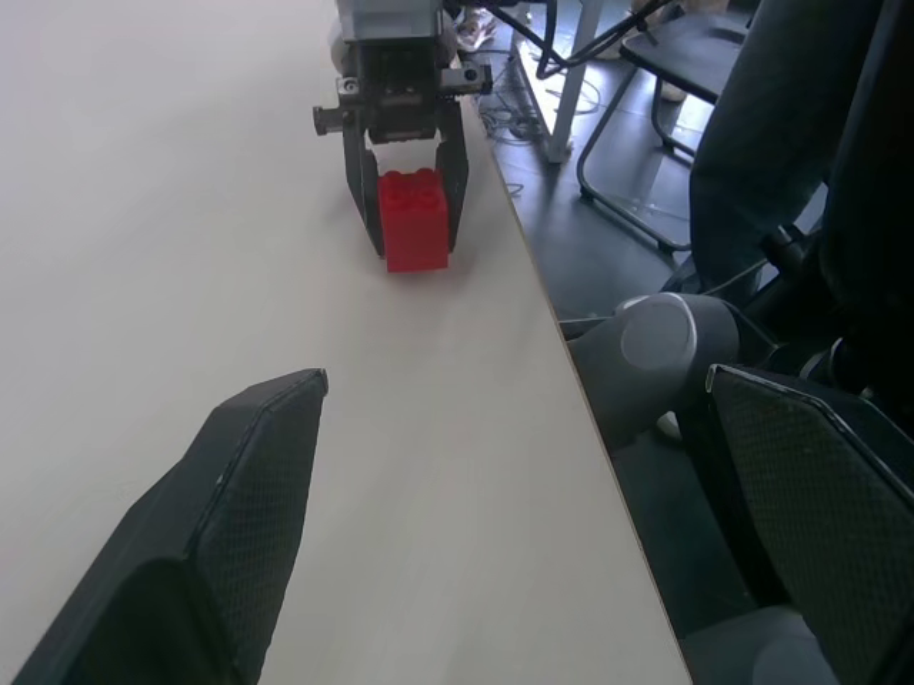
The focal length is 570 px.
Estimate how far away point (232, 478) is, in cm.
6.4
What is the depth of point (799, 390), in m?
0.079
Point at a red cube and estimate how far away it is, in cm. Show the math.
Pixel: (410, 199)
Edges: (410, 174), (419, 271)
Size in pixels = sqrt((419 - 410)**2 + (271 - 174)**2) = 97 px
Real size ~ 4.5 cm
Distance from the camera = focal length * real size / size in pixels = 570 * 4.5 / 97 = 26.4 cm
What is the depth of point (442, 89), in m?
0.258
